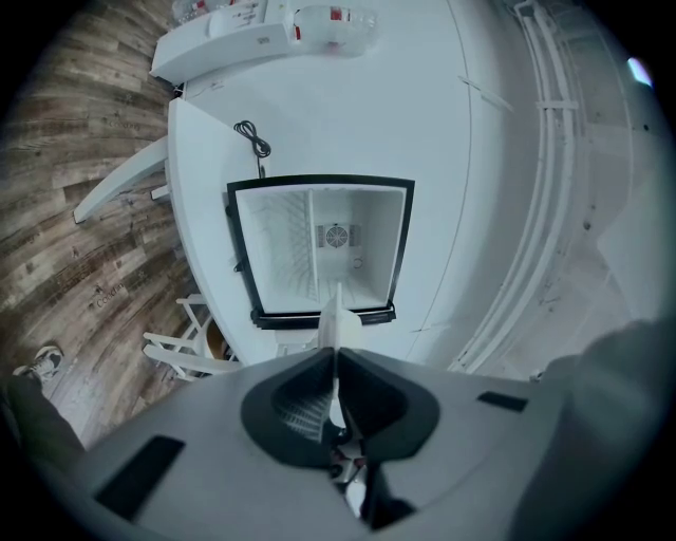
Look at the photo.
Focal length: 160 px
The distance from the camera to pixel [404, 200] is 37.0 cm.
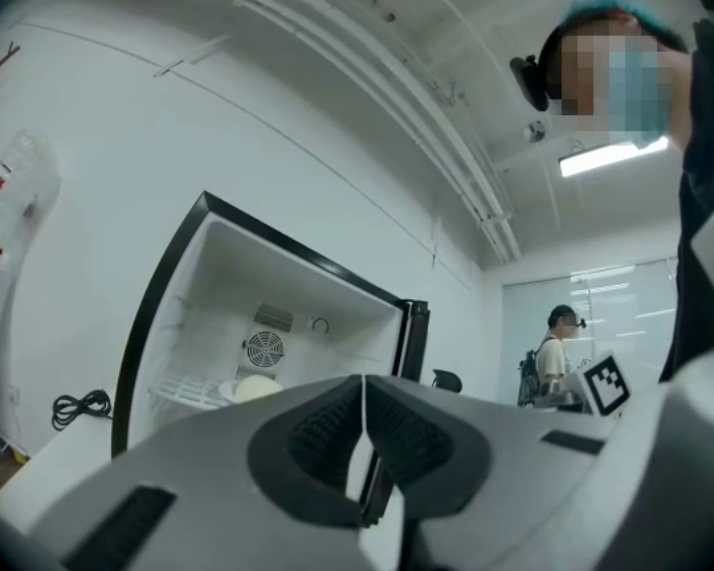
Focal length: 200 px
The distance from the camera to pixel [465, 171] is 155.9 cm.
